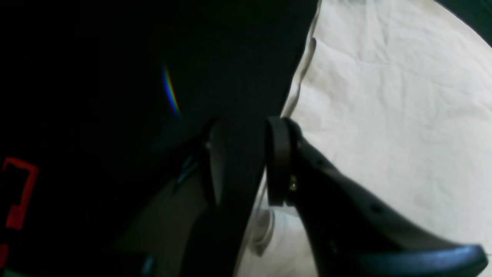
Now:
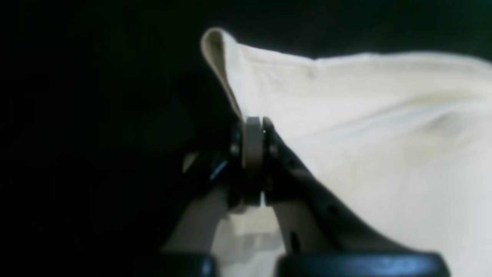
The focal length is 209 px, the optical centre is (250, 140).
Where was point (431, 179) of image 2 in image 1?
[454, 118]
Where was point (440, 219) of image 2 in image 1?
[459, 149]
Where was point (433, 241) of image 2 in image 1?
[453, 163]
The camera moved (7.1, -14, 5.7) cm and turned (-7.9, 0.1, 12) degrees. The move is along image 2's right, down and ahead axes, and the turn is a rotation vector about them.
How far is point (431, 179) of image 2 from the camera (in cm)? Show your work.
Same point in image 1: (454, 118)
Lens distortion: small
Corrected for the turn = (454, 118) rotated by (7.9, -0.1, -12) degrees = (449, 44)
Shift in y = 44 - 179 = -135 px
Pixels from centre = 44 - 140 = -96 px
Depth = (focal length · move down - pixels from centre · move ahead) / shift = (209 · (-14) - (-96) · 5.7) / (-135) = (-2926 - (-547.2)) / (-135) = -2378.8 / (-135) = 17.6 cm
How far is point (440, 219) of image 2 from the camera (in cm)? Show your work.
Same point in image 1: (459, 149)
Lens distortion: small
Corrected for the turn = (459, 149) rotated by (7.9, -0.1, -12) degrees = (456, 76)
Shift in y = 76 - 219 = -143 px
Pixels from centre = 76 - 140 = -64 px
Depth = (focal length · move down - pixels from centre · move ahead) / shift = (209 · (-14) - (-64) · 5.7) / (-143) = (-2926 - (-364.8)) / (-143) = -2561.2 / (-143) = 17.9 cm
